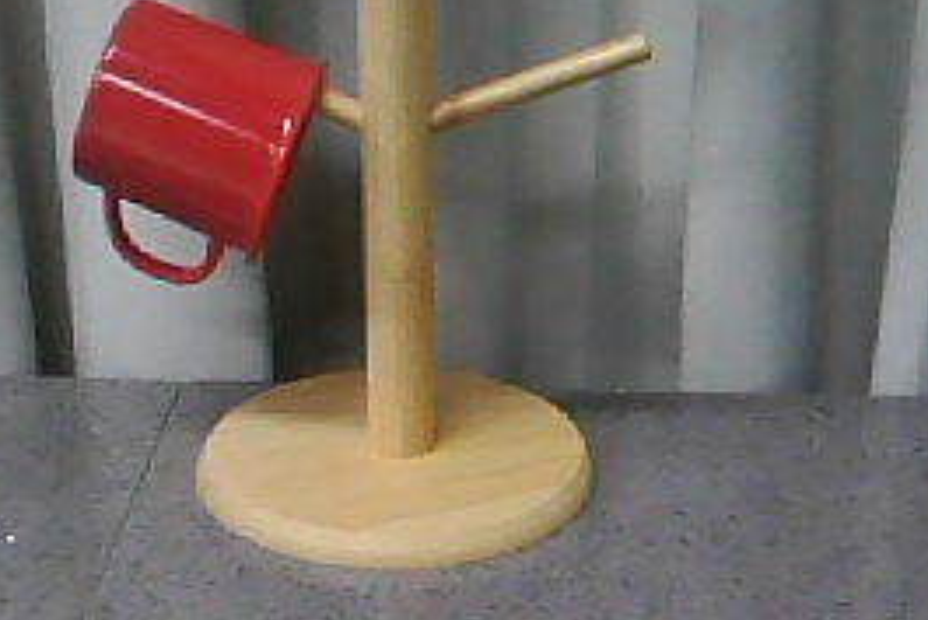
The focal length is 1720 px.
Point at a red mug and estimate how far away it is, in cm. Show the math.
Pixel: (201, 110)
Opposite edges: (80, 109), (286, 188)
Size in the image = √((286 − 80)² + (188 − 109)²) = 221 px
True size ≈ 7.2 cm
Depth = focal length × true size / size in the image = 1720 × 7.2 / 221 = 56.0 cm
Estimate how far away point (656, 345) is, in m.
0.746
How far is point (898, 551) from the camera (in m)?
0.623
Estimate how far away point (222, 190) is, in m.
0.579
